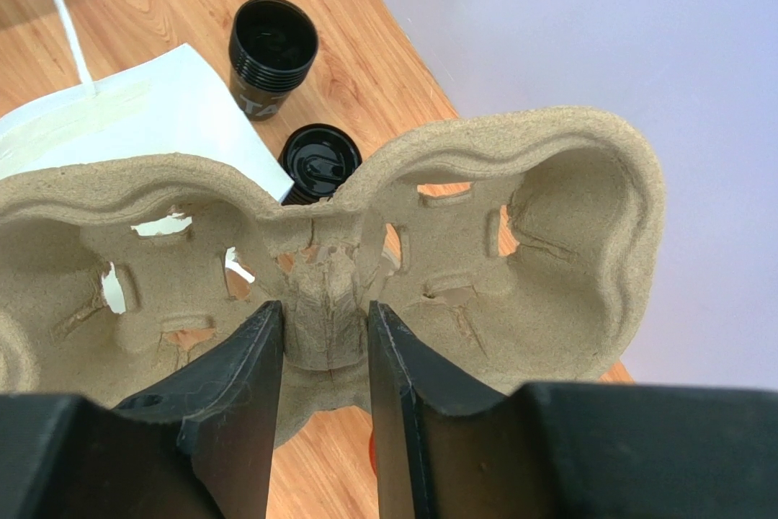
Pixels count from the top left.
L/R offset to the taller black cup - 6 cm to the left
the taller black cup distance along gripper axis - 43 cm
